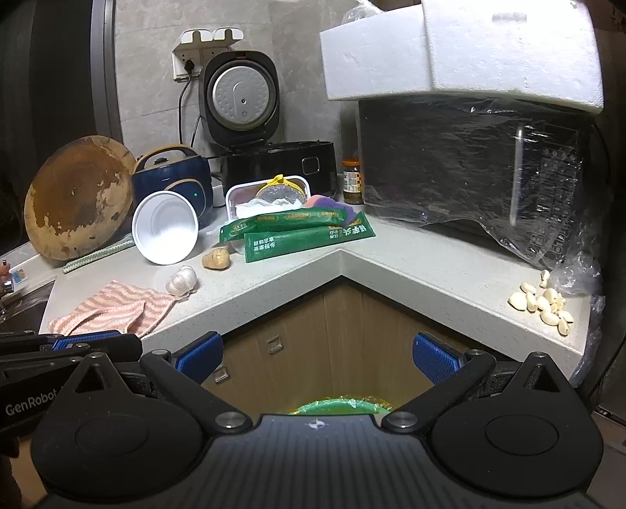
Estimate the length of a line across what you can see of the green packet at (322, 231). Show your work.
True size ≈ 23.7 cm
Endpoints: (244, 248), (368, 222)
Apparent size = √((368 − 244)² + (248 − 222)²) = 127 px
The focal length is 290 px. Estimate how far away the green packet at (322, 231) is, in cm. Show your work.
Distance = focal length × true size ÷ apparent size = 290 × 23.7 ÷ 127 = 54.1 cm
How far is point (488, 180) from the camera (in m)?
0.388
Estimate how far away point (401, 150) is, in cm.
50.9
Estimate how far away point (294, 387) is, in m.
0.571
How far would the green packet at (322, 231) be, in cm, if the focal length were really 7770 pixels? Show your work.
Distance = focal length × true size ÷ apparent size = 7770 × 23.7 ÷ 127 = 1450.0 cm
